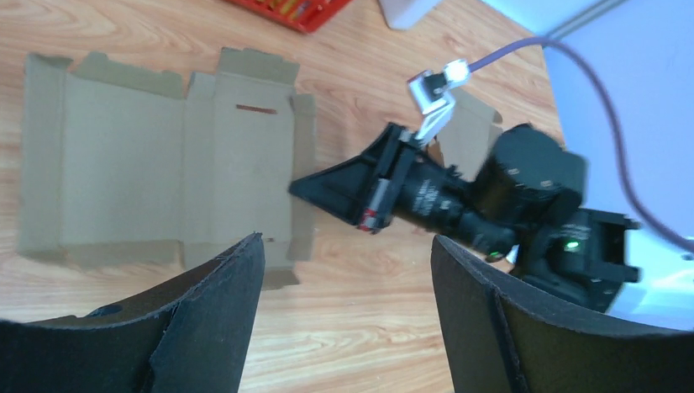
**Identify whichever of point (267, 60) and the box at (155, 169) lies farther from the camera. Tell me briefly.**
Measured from the camera, the farther of point (267, 60) and the box at (155, 169) is point (267, 60).

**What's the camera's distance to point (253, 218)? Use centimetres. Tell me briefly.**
Point (253, 218) has a depth from the camera of 35.8 centimetres.

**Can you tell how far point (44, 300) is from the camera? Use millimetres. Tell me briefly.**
Point (44, 300) appears at a camera distance of 256 millimetres.

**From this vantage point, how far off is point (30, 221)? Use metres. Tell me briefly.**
From the viewpoint of this photo, point (30, 221) is 0.262 metres away.

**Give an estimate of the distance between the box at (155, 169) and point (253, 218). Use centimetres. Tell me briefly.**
Between the box at (155, 169) and point (253, 218), the distance is 9.6 centimetres.

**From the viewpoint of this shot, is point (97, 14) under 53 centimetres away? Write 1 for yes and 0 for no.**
1

